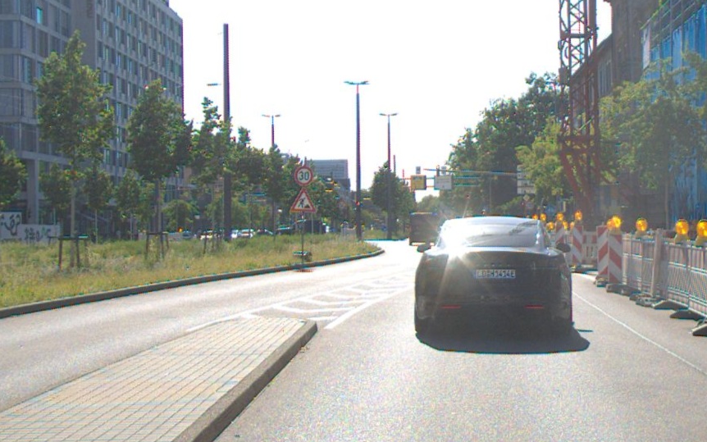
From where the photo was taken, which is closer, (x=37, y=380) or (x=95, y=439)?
(x=95, y=439)

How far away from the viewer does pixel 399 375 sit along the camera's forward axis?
12320 millimetres

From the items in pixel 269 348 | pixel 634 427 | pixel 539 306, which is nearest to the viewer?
pixel 634 427

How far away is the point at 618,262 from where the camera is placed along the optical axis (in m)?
26.7

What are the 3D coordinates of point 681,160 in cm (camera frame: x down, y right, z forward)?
(-192, 1082, 4309)

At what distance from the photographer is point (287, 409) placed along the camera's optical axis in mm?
10312

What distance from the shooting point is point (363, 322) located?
1824 cm

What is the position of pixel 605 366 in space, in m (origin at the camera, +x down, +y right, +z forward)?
(1.36, 2.46, 12.80)

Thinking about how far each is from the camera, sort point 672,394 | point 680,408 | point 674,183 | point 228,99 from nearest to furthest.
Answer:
1. point 680,408
2. point 672,394
3. point 674,183
4. point 228,99

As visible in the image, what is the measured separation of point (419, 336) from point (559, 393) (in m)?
5.09

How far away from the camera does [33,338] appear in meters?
16.4

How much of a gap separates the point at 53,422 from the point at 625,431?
388cm

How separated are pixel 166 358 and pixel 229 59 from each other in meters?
46.5

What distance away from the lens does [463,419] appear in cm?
969

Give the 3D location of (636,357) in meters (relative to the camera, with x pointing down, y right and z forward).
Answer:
(1.34, 2.93, 13.51)

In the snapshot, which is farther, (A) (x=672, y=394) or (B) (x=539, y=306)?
(B) (x=539, y=306)

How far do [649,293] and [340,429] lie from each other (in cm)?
1488

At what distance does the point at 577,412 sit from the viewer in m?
9.93

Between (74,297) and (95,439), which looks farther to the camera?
(74,297)

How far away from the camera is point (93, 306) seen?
2174 centimetres

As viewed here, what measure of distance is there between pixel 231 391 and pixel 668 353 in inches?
215

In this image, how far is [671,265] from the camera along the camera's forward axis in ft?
70.4

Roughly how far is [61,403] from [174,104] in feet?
112
